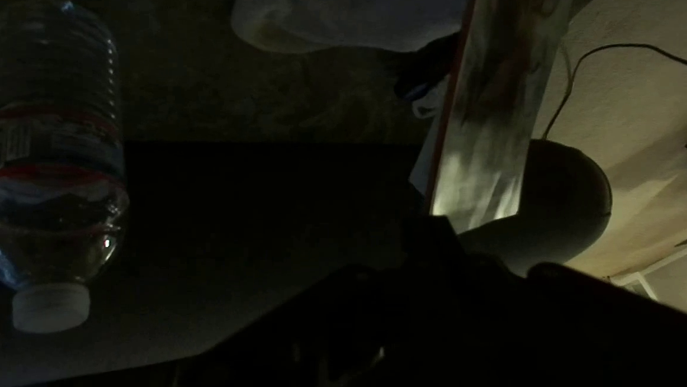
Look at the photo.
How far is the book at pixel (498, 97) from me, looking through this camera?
The depth of the book at pixel (498, 97) is 17.8 cm.

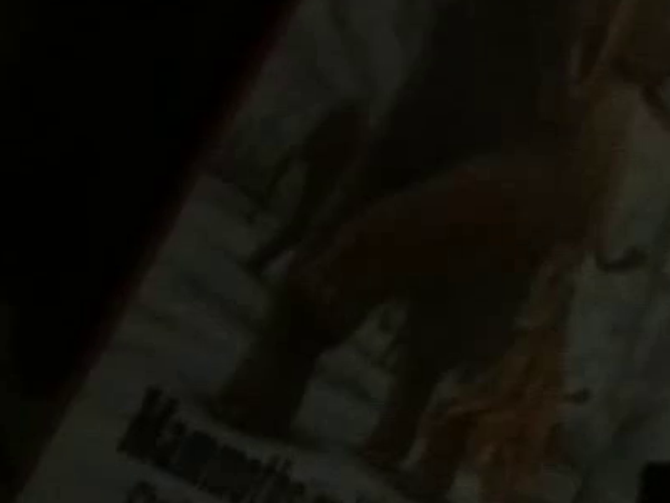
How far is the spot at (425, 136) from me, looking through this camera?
The depth of the spot at (425, 136) is 19.1 cm.

